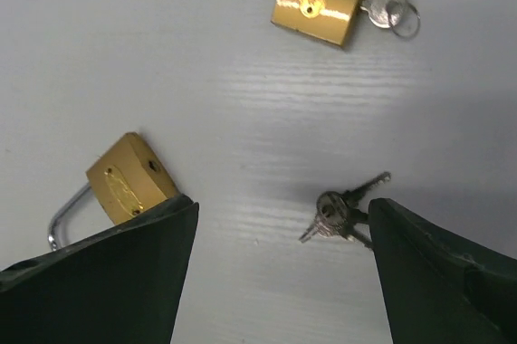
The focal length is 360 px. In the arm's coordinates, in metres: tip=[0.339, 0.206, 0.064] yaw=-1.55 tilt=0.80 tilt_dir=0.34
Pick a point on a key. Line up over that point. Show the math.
Key: pixel (339, 214)
Spot straight below the gripper: (312, 181)
Offset right in the picture ~ 0.016 m
Offset up in the picture ~ -0.016 m
Picture right, in the arm's axes = (cos(yaw), sin(yaw)) = (cos(-1.55), sin(-1.55)) = (0.021, -1.000)
Picture up, in the arm's axes = (-sin(yaw), cos(yaw)) = (1.000, 0.021)
Move = offset right * picture right + offset up * picture up = 0.016 * (0.021, -1.000) + (-0.016) * (1.000, 0.021) = (-0.016, -0.016) m
New position = tip + move = (0.339, 0.206) + (-0.016, -0.016) = (0.323, 0.190) m
Distance to move = sqrt((-0.016)**2 + (-0.016)**2) = 0.023 m
Lined up before moving (within 0.02 m)? 0.023 >= 0.02, so no
